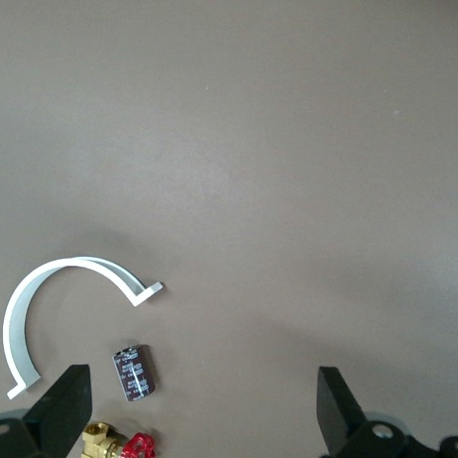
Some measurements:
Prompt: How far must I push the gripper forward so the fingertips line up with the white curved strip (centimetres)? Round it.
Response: 23 centimetres

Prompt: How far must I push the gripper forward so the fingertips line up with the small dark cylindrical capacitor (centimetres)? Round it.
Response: 20 centimetres

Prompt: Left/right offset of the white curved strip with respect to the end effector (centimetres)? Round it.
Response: Left 21 centimetres

